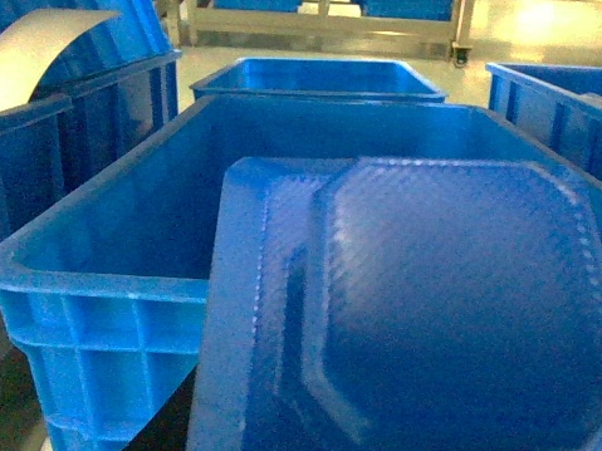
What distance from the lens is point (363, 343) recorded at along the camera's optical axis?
2.55 inches

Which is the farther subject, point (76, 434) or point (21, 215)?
point (21, 215)

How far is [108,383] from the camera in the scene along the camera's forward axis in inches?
8.49

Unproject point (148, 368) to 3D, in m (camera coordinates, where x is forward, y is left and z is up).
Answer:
(0.204, 0.059, -0.056)

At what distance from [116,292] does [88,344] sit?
0.031 meters

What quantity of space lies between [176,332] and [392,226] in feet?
0.482

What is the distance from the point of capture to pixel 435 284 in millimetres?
69

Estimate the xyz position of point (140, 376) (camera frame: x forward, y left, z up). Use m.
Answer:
(0.212, 0.065, -0.061)

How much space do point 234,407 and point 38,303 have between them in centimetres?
16.2

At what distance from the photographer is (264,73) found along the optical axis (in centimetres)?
100.0

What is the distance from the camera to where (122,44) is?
29.51 inches

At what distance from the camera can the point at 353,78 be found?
991 millimetres

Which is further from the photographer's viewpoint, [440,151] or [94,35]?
[94,35]

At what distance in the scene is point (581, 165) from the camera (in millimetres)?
614

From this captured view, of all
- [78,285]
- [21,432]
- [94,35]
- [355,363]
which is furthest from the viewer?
[94,35]

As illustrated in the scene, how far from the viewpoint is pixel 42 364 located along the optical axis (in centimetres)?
21.9

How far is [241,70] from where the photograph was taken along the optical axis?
937 millimetres

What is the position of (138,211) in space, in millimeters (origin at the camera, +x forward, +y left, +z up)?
(341, 106, 9)

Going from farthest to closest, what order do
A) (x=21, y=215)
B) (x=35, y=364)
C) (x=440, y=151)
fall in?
(x=440, y=151) > (x=21, y=215) > (x=35, y=364)

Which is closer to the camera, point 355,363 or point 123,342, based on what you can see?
point 355,363

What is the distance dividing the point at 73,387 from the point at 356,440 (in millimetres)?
192

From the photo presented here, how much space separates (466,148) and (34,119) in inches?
17.54

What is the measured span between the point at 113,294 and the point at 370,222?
0.454ft
